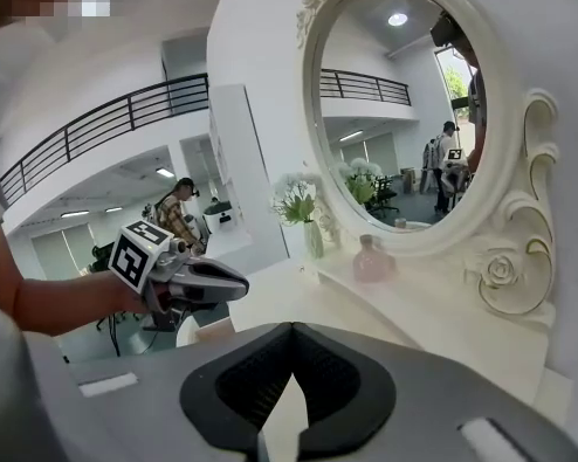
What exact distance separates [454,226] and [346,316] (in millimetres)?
331

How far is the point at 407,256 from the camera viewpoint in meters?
0.344

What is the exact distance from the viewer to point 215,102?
1036 millimetres

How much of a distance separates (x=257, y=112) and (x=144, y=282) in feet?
3.850

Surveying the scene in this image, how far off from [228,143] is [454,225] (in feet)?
4.215

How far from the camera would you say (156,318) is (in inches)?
8.38

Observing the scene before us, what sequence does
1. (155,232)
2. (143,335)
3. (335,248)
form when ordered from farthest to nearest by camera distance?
1. (143,335)
2. (335,248)
3. (155,232)

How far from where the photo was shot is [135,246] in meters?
0.180

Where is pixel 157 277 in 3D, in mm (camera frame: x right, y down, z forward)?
(-167, 59, 191)

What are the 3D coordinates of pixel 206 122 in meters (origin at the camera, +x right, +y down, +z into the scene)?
(-1.518, -1.998, 2.787)

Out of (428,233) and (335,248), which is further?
(335,248)

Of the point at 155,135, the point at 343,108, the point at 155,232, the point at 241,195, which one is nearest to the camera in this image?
the point at 155,232

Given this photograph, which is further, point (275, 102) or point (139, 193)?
point (139, 193)

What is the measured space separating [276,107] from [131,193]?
15.549 feet

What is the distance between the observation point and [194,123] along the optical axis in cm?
272.0

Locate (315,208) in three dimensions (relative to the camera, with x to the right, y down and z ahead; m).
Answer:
(0.090, -0.076, 0.599)

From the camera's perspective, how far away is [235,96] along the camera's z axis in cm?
107.2

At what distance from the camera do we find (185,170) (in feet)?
9.124

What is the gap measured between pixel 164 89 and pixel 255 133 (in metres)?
3.363

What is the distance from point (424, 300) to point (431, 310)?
3.3 cm

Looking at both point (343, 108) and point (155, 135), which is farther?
point (155, 135)

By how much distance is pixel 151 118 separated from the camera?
8.359ft

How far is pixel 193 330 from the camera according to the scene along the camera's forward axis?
587 millimetres
